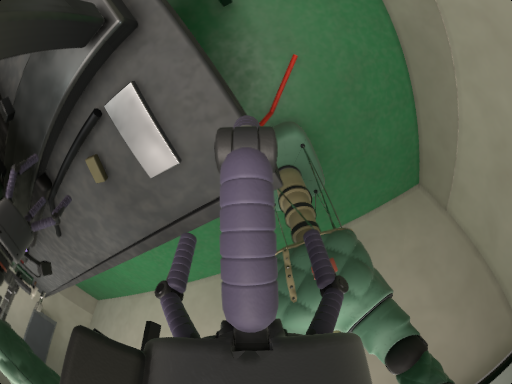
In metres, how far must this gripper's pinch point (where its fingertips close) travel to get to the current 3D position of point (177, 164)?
0.26

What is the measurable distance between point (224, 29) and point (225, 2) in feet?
0.56

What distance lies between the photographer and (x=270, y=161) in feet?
0.16

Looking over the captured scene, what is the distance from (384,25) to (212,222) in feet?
6.70

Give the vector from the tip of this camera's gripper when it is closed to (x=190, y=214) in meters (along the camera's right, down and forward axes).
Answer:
(-0.142, 0.038, 0.280)

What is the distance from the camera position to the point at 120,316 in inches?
92.33

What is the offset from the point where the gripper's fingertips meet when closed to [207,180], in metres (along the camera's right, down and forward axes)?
(-0.092, -0.035, 0.244)

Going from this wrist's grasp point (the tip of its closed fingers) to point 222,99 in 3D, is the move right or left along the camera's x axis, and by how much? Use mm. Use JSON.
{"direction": "left", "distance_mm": 50}

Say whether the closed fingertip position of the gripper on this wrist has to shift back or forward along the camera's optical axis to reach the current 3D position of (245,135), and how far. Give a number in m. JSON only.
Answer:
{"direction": "back", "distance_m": 0.084}

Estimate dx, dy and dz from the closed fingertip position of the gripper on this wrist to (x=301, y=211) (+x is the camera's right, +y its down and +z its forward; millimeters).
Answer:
(201, 72, 678)

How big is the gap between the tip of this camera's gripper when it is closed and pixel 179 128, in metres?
0.25

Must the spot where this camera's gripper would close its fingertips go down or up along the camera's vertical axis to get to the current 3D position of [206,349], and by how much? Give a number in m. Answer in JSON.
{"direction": "down", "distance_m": 0.022}

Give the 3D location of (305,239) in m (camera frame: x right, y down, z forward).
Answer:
(0.039, 0.037, 0.145)

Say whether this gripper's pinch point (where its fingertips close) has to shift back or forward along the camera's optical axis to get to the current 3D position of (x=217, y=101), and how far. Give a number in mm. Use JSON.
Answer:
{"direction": "forward", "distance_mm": 156}

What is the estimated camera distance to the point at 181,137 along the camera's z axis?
32.0 cm

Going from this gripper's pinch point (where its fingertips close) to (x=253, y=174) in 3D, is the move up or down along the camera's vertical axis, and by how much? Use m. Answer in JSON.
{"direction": "up", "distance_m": 0.016}

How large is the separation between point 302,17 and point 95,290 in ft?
17.47

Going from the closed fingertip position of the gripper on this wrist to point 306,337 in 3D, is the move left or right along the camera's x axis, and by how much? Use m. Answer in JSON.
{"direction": "right", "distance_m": 0.017}

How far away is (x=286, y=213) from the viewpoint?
851 millimetres

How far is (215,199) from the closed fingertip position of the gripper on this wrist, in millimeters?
279
